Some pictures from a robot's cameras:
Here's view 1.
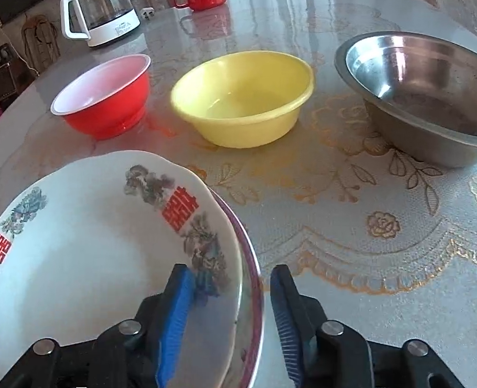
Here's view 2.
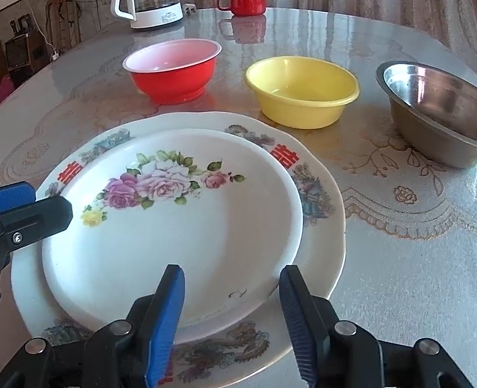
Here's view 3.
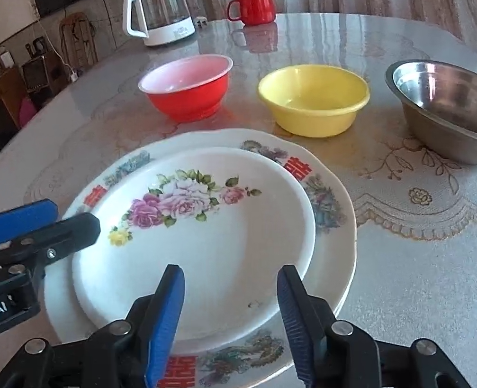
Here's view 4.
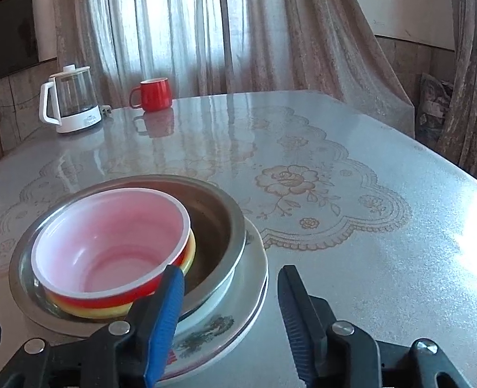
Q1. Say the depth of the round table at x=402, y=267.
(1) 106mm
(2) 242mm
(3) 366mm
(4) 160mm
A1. (2) 242mm

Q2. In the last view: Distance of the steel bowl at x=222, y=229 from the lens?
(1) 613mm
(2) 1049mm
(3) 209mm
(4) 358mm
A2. (3) 209mm

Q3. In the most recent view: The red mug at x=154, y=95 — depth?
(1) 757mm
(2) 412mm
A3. (1) 757mm

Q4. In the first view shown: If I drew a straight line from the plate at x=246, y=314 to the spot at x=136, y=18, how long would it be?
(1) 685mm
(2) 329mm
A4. (1) 685mm

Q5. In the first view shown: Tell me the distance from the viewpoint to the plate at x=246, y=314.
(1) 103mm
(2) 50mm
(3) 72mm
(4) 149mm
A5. (1) 103mm

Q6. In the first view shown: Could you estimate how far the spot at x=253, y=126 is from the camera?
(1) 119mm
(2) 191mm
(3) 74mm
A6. (2) 191mm

